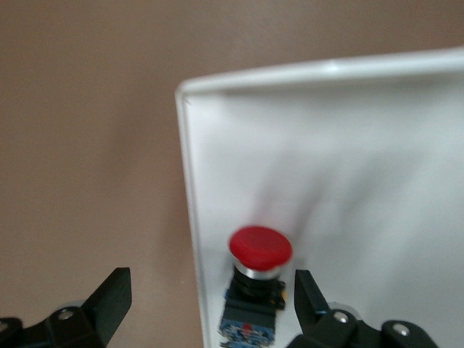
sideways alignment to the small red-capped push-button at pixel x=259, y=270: Right 2.7 centimetres
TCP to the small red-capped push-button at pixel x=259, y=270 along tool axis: 1.2 centimetres
